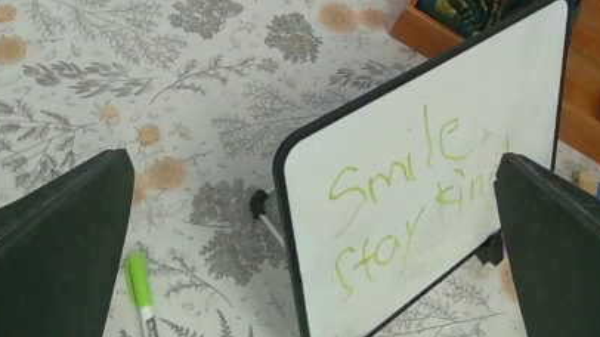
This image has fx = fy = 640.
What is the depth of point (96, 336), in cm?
12.8
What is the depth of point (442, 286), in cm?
55.6
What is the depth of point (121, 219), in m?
0.14
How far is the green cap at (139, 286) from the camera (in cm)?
46.5
